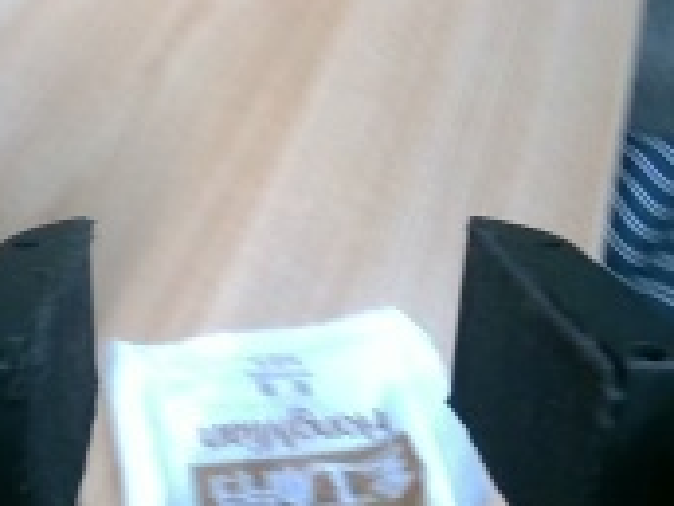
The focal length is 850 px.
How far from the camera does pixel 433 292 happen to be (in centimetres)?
19.9

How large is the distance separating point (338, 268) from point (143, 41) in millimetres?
79

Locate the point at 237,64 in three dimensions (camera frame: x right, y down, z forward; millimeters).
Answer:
(-26, -48, 220)

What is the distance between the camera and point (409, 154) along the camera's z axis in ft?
0.72

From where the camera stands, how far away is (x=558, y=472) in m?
0.09

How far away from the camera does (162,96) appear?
207 millimetres

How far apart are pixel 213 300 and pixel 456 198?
0.228 feet

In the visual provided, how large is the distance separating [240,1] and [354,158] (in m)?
0.06

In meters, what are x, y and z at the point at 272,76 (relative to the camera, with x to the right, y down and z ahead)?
(-0.017, -0.045, 0.221)

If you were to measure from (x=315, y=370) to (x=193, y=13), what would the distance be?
106 mm

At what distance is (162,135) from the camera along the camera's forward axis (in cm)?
20.1

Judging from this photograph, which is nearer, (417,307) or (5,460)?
(5,460)

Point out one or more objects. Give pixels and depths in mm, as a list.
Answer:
- small white sachet (284, 445): 163 mm

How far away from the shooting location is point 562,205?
0.23 meters

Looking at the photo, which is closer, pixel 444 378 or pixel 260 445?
pixel 260 445

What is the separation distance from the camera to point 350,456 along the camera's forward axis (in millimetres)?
165

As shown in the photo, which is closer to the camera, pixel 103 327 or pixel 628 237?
pixel 103 327

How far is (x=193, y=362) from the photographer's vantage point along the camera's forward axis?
0.558 ft
